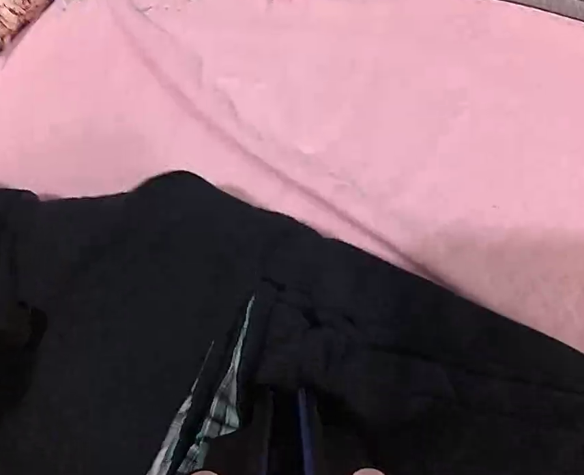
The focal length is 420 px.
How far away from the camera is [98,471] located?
0.121 m

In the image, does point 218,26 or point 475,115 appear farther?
point 218,26

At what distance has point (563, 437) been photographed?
0.097 m

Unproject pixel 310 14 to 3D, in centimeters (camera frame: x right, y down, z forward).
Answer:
(1.2, -13.5, 22.8)

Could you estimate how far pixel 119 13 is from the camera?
294 millimetres

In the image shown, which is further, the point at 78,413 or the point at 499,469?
the point at 78,413

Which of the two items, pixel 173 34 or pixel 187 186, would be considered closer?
pixel 187 186

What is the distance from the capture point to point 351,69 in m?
0.201

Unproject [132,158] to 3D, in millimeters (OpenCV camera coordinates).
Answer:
(-85, -44, 211)

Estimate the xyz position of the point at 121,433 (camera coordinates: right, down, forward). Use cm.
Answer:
(-6.0, 6.7, 12.7)

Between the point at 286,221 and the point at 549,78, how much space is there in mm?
155

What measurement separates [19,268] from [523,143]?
23.5 cm

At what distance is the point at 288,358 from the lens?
12.6cm

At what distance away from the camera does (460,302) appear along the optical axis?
4.89 inches

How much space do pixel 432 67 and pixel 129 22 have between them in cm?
23.1

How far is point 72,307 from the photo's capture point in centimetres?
15.3

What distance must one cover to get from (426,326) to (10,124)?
328 millimetres

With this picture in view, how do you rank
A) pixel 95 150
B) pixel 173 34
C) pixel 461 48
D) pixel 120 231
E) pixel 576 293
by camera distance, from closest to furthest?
1. pixel 576 293
2. pixel 120 231
3. pixel 461 48
4. pixel 95 150
5. pixel 173 34

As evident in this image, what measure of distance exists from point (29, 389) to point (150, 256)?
79mm

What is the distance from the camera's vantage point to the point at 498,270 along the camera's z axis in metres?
0.140

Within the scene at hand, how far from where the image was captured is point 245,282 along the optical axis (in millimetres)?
141

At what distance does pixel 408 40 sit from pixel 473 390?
17.7 centimetres

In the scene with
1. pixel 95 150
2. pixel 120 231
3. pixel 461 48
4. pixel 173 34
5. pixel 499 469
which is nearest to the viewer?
pixel 499 469
